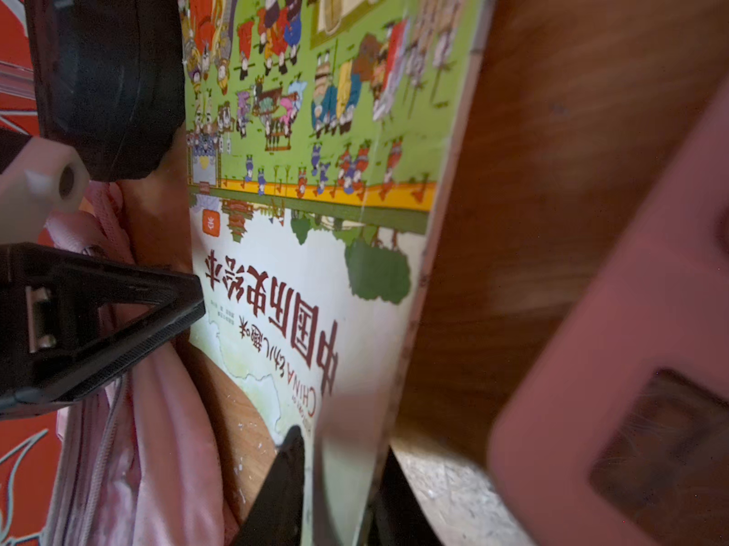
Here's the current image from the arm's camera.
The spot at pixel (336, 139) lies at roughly 10 cm from the camera.
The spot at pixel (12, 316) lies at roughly 11 cm from the camera.
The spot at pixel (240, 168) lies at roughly 15 cm from the camera.
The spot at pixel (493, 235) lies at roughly 9 cm from the camera.
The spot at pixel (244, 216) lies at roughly 15 cm from the camera.
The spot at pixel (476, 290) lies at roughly 9 cm from the camera.
